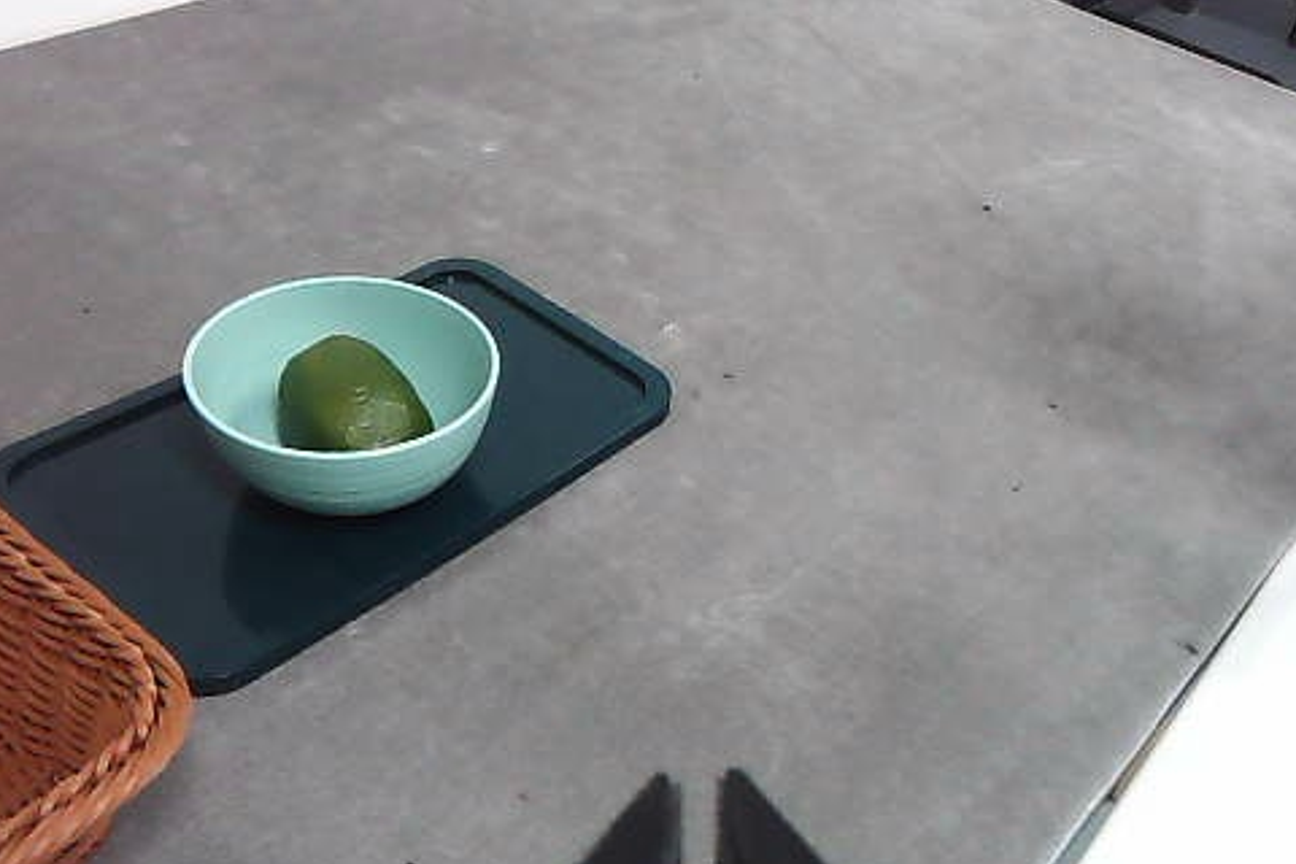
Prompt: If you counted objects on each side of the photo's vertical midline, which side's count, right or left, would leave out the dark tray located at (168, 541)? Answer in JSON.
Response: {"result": "right"}

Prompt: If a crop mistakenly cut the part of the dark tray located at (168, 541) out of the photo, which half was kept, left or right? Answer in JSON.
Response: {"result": "right"}

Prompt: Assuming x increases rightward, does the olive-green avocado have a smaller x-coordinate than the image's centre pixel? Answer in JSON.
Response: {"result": "yes"}

